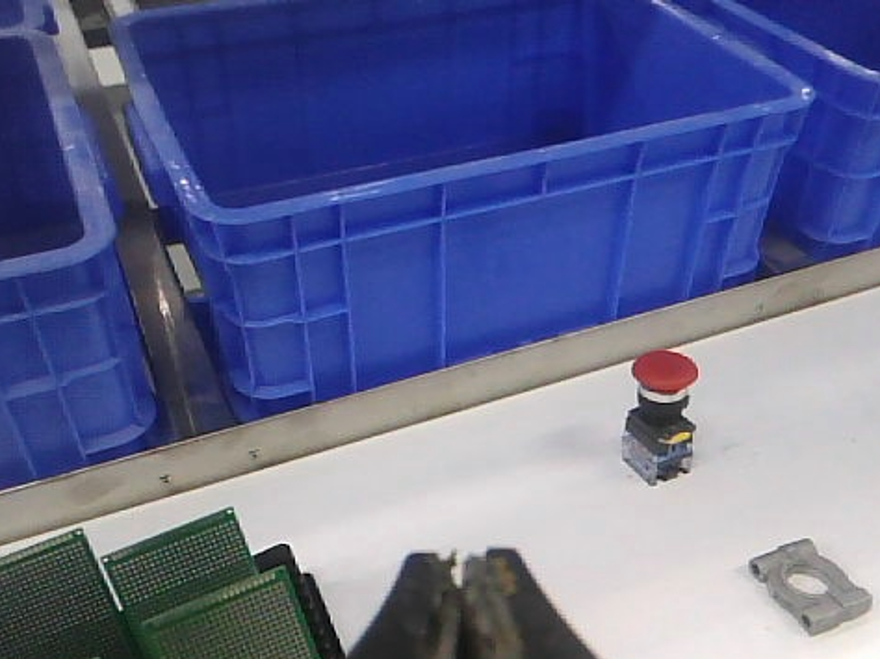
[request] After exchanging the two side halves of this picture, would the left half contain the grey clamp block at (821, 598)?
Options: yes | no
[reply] yes
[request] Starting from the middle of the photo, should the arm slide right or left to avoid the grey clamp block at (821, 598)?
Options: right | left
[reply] left
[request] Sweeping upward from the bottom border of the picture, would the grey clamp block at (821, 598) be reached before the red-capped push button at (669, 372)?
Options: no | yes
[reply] yes
